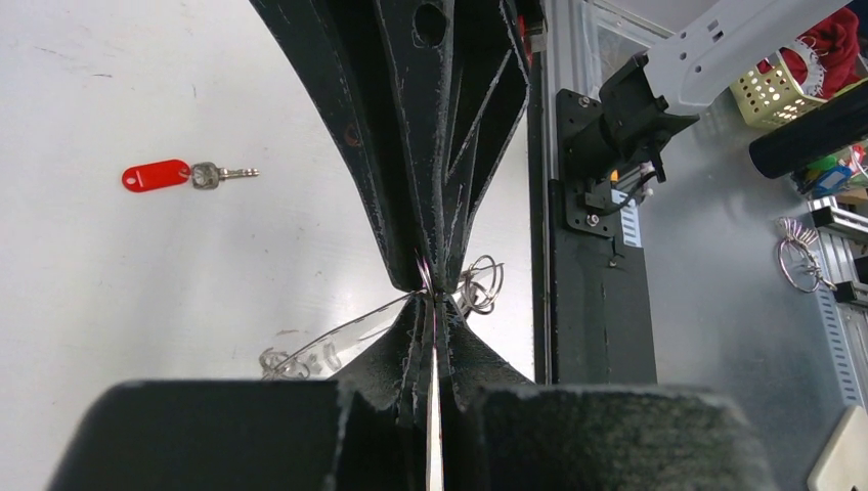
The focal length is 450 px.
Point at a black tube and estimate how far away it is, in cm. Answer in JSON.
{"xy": [812, 137], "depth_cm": 62.8}
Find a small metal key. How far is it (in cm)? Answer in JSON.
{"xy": [209, 174], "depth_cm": 37.5}
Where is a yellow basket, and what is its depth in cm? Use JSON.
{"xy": [773, 101], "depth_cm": 68.2}
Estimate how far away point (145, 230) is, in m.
0.344
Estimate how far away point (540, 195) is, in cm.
51.2
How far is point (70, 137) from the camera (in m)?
0.345
